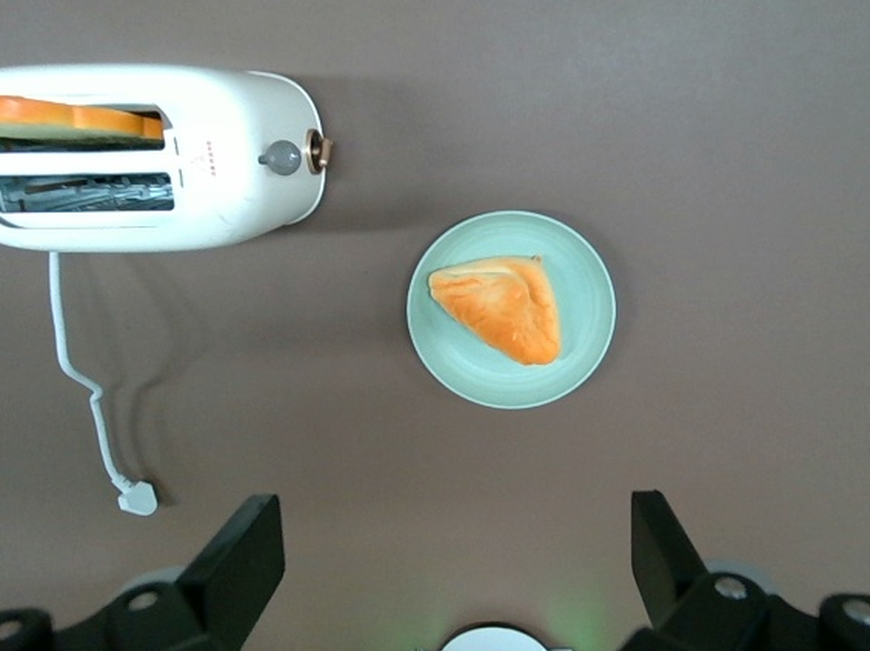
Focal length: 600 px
Question: Give me the fingertip distance to the toaster seen at column 154, row 157.
Options: 36.7 cm | 18.4 cm | 9.3 cm | 73.0 cm
Answer: 36.7 cm

Question: How far should the end effector advance along its axis to be level with the button seen at column 282, row 157?
Options: 27.1 cm | 17.8 cm
Answer: 27.1 cm

Question: What's the left-right and up-down distance between where the gripper is pointing and the button seen at column 282, row 157?
Options: 14.2 cm left, 10.8 cm down | 14.2 cm right, 10.8 cm down | 14.2 cm left, 10.8 cm up | 14.2 cm right, 10.8 cm up
Answer: 14.2 cm left, 10.8 cm up

